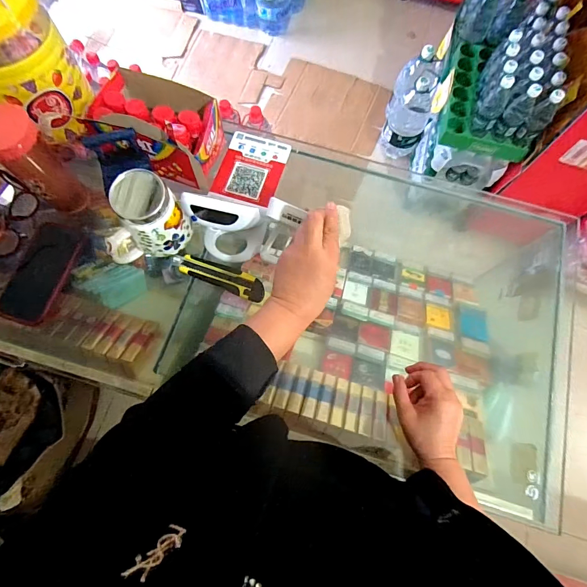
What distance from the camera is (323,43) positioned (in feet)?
5.851

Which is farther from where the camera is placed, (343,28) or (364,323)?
(343,28)

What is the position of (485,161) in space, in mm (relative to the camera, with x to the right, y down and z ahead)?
(668, -459, 1219)

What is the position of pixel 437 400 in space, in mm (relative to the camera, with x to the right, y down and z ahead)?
(192, 142, 465)

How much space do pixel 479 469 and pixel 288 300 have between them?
1.344 ft

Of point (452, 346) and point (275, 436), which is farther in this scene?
point (452, 346)

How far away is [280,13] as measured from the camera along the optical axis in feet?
5.467

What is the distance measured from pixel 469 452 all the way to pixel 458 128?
104.4cm

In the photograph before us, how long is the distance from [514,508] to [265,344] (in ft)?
1.427

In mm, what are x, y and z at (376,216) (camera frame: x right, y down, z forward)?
(383, -357, 1626)

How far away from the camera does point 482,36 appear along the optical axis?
118.0 centimetres

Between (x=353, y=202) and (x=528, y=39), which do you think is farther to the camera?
(x=353, y=202)

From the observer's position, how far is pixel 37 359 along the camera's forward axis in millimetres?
536

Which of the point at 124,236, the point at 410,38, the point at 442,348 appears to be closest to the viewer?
the point at 124,236

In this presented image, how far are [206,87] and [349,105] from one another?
688 mm

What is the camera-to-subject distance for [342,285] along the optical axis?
31.28 inches

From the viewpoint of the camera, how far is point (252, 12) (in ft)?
5.477

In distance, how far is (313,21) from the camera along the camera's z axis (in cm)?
179.8

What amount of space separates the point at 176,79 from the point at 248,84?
338mm

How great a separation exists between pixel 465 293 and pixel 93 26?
1.990 meters

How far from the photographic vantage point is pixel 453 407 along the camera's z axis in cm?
47.9

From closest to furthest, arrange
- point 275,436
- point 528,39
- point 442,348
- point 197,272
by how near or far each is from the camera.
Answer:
point 275,436 → point 197,272 → point 442,348 → point 528,39

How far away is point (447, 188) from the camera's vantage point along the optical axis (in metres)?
1.348
